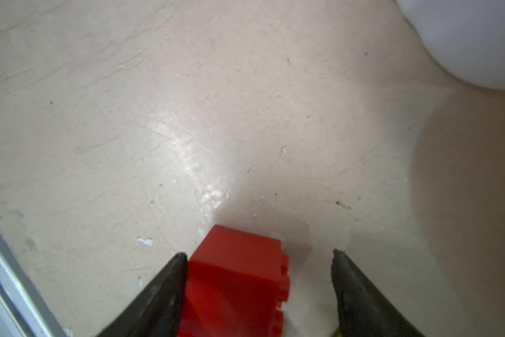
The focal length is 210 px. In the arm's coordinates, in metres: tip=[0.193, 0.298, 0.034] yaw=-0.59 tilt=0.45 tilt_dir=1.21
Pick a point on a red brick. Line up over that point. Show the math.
Red brick: pixel (242, 274)
Where the gripper would land: (257, 267)
Gap right in the picture: about -0.005 m
Gap up in the picture: about 0.004 m
Picture right, in the arm's axes = (cos(yaw), sin(yaw)) = (cos(-0.59), sin(-0.59)) = (0.831, -0.556)
Picture up, in the arm's axes = (-sin(yaw), cos(yaw)) = (0.556, 0.831)
Move = gap right * picture right + gap up * picture up = -0.005 * (0.831, -0.556) + 0.004 * (0.556, 0.831) = (-0.002, 0.006) m
New position = tip + move = (0.193, 0.298) + (-0.002, 0.006) = (0.191, 0.304) m
Distance to move = sqrt((-0.002)^2 + 0.006^2) = 0.006 m
Lined up already (within 0.02 m)? 0.006 < 0.02, so yes
